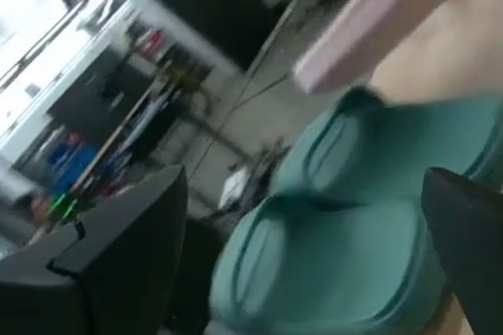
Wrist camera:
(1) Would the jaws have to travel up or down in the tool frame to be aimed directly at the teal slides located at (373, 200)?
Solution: Move down.
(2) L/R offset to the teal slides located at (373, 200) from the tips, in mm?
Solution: About 64 millimeters right, I think.
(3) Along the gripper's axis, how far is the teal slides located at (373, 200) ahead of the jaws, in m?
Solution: Around 0.175 meters to go.
